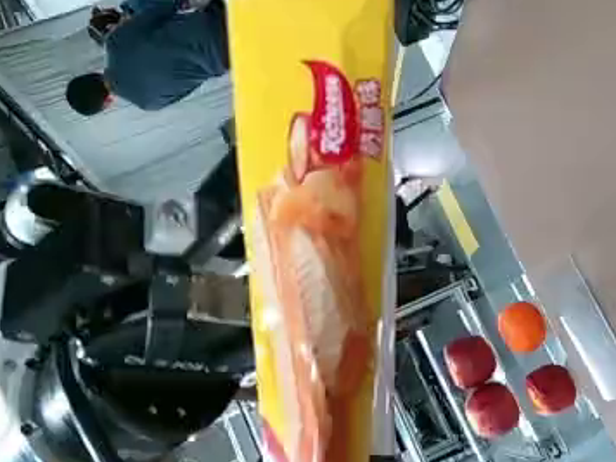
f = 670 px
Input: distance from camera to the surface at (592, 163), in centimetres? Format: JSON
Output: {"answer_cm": 81.1}
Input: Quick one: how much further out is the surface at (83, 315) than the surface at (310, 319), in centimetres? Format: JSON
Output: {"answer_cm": 16.6}
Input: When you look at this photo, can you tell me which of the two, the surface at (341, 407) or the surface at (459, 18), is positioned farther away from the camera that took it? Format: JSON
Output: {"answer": "surface at (459, 18)"}
